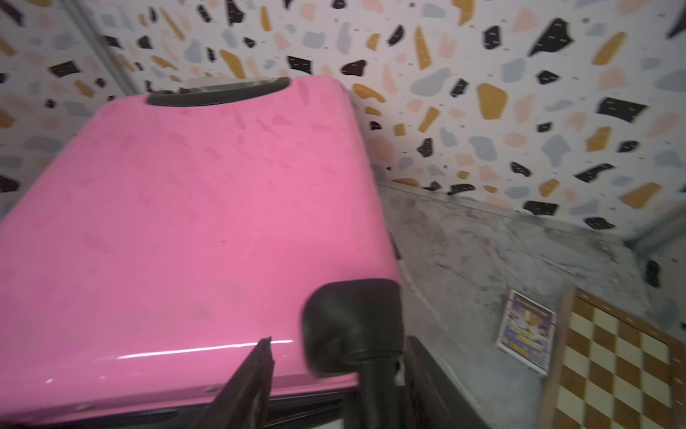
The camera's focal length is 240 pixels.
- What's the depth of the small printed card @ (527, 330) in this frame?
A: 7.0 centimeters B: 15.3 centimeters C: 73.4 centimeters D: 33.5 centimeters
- D
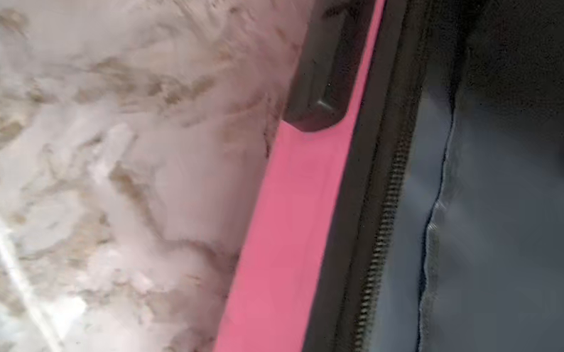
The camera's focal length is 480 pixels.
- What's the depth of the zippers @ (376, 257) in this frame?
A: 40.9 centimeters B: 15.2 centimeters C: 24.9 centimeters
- B
